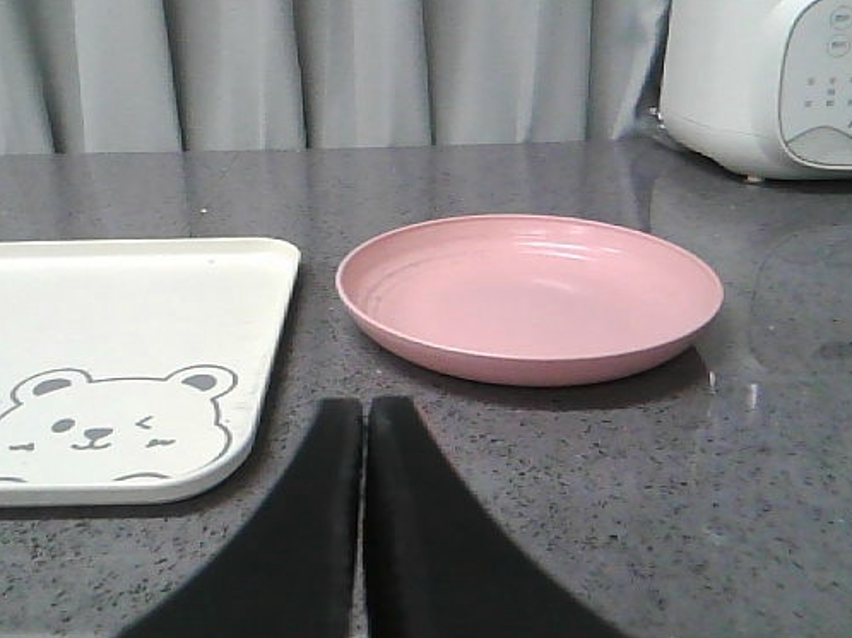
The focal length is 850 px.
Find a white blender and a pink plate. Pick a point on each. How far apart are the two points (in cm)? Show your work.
White blender: pixel (787, 82), depth ≈ 62.4 cm
Pink plate: pixel (495, 300), depth ≈ 47.3 cm
Gap in the image plane ≈ 27.9 cm
Depth gap = 62.4 − 47.3 = 15.1 cm
Distance = √(gap in the image plane² + depth gap²) = √(27.9² + 15.1²) = 31.7 cm
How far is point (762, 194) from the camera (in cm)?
66.6
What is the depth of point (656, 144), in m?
0.826
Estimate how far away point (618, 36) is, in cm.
83.4
